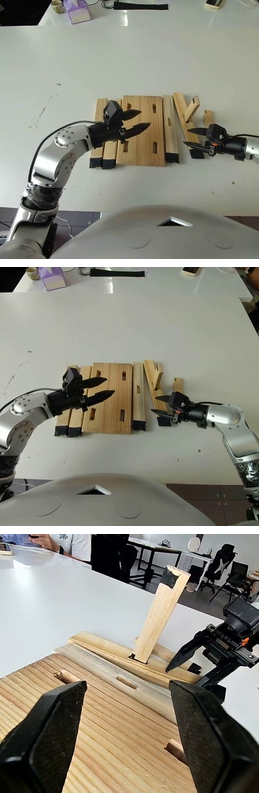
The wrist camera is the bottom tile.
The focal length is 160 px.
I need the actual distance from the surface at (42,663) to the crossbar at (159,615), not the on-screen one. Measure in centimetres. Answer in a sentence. A straight line from the surface at (42,663) to the crossbar at (159,615) would be 15.6 cm long.
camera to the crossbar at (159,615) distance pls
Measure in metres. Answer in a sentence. The estimated depth of the crossbar at (159,615) from the camera is 0.212 m.
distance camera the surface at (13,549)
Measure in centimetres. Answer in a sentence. Measured from the camera, the surface at (13,549) is 77.8 cm away.
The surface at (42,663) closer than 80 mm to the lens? nope
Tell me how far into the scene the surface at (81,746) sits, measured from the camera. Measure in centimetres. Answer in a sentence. Along the camera's viewing axis, the surface at (81,746) is 12.8 cm out.
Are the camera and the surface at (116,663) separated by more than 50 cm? nope
